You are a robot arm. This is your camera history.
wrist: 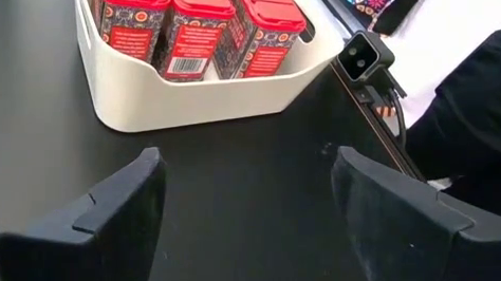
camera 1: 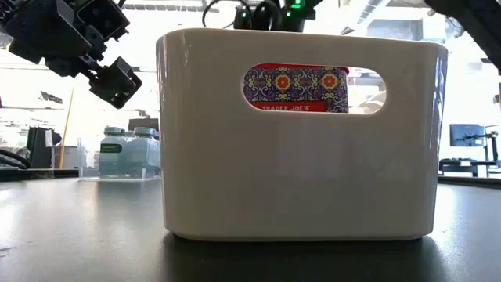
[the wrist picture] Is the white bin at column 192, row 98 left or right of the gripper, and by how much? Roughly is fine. Best guess: 3 cm left.
